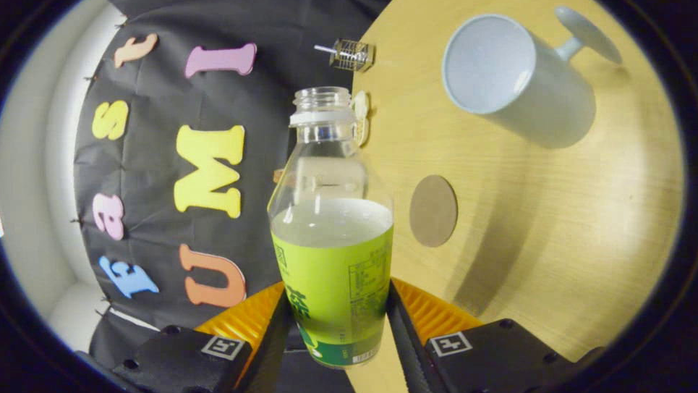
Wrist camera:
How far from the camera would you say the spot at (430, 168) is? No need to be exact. 321 mm
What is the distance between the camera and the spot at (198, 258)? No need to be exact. 722 mm
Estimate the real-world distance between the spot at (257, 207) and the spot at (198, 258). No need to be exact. 351 mm
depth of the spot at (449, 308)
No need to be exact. 97 mm
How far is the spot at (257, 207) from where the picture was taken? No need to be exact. 735 mm
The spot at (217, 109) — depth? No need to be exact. 651 mm
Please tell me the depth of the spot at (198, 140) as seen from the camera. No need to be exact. 662 mm
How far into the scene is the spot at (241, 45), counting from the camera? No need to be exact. 606 mm
